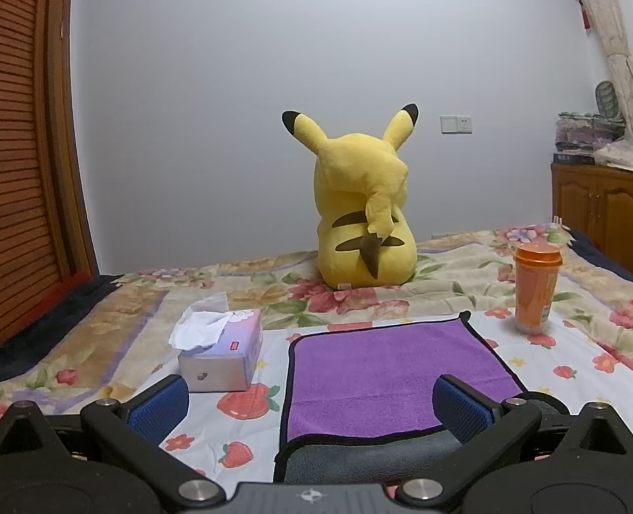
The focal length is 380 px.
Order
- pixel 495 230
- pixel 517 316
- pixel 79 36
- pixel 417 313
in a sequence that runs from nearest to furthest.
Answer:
pixel 517 316 → pixel 417 313 → pixel 495 230 → pixel 79 36

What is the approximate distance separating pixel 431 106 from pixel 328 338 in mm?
1581

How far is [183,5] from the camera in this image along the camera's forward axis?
5.176ft

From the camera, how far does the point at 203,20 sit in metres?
1.607

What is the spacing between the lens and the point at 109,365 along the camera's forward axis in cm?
56.6

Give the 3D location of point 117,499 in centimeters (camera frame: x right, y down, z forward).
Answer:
(-3.4, 4.0, 4.8)

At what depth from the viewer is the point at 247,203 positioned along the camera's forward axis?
185.5 centimetres

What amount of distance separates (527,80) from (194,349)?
2.135m

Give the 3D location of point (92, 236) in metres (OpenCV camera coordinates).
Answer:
(-1.245, -0.139, 1.857)

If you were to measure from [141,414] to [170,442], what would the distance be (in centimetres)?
32.9

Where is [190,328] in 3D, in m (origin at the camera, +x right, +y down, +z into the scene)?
(-0.177, 0.098, 0.505)

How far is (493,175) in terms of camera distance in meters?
1.854

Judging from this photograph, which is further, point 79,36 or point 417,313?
point 79,36

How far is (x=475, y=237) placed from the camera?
3.721 feet

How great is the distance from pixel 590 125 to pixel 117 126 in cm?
242.2

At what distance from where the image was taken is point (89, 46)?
1.591 m

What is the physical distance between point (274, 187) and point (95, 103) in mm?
1111

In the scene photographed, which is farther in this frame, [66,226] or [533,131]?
[533,131]

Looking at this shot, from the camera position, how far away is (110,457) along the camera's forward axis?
0.070 m

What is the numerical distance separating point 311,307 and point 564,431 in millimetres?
724

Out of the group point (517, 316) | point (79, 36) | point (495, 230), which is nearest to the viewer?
point (517, 316)

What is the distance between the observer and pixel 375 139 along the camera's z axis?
35.05 inches

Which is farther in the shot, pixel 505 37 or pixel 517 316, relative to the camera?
pixel 505 37
